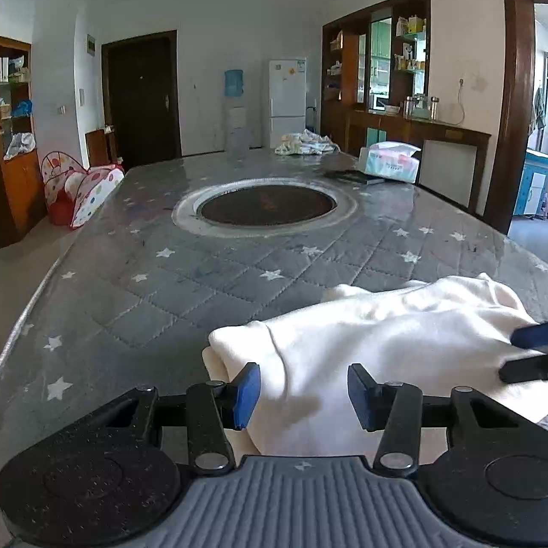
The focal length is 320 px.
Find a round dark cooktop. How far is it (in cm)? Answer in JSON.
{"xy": [270, 204], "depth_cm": 52.0}
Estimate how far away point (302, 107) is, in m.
3.571
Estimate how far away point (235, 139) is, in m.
3.828
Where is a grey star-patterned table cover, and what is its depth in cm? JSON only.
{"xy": [125, 312], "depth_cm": 26.8}
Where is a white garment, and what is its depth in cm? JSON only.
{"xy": [438, 337], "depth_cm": 21.1}
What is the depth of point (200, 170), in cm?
75.3
